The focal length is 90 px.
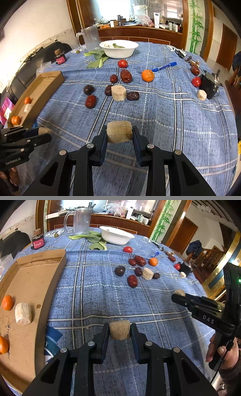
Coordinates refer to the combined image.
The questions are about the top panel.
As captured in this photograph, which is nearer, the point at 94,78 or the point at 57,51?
the point at 94,78

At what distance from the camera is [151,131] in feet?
0.481

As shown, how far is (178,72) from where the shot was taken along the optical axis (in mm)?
241

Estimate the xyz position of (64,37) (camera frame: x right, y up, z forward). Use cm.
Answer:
(-93.6, 113.6, 106.3)

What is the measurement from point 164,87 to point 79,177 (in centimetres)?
23.3

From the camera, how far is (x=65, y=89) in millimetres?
252

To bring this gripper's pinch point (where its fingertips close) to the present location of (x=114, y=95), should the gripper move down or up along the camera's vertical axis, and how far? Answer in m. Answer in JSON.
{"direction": "up", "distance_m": 0.054}

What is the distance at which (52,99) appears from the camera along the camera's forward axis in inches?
9.11

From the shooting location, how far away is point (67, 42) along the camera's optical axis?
1.144m

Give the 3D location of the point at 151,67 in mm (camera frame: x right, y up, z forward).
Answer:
(101, 113, 262)

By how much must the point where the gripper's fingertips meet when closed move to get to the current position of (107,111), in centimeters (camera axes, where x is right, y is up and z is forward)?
(-2.4, 2.1, 5.5)

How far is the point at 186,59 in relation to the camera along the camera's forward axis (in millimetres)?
298

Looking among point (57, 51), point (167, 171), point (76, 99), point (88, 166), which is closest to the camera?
point (88, 166)

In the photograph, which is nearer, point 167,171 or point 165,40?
point 167,171

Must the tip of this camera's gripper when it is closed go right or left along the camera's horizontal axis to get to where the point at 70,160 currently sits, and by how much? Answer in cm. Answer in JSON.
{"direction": "left", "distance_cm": 4.4}

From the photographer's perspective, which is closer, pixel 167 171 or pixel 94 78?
pixel 167 171

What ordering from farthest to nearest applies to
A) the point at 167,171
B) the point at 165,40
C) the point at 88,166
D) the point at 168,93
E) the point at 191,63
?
the point at 165,40
the point at 191,63
the point at 168,93
the point at 167,171
the point at 88,166

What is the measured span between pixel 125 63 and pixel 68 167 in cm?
28.3

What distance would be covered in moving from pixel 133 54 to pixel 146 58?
0.063 m

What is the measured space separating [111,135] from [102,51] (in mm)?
388

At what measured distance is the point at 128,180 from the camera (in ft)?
0.331

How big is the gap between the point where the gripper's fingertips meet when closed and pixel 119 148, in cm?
3.5

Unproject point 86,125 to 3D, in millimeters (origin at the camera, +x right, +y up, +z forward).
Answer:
(-62, -41, 169)

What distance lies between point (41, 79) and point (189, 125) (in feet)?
1.897

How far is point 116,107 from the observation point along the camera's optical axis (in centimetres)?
18.7

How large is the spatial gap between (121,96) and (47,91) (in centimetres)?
22.8

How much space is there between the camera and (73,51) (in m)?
0.491
